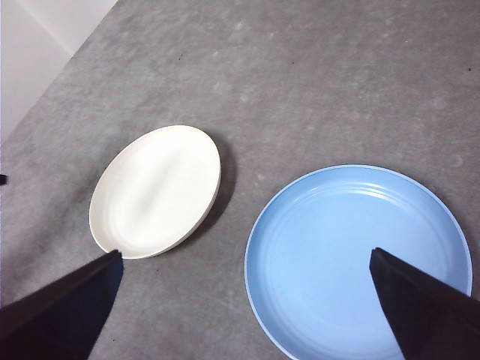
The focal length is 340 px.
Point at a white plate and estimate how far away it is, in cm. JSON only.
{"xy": [155, 193], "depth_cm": 46.3}
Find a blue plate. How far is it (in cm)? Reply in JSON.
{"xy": [316, 234], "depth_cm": 35.5}
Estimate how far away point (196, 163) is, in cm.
45.9
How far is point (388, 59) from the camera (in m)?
0.442
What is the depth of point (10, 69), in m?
1.188
